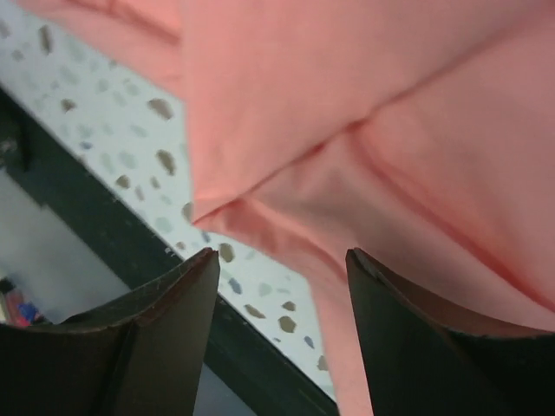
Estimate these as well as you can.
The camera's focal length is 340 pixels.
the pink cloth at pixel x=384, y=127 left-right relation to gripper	right
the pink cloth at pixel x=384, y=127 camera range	13 centimeters
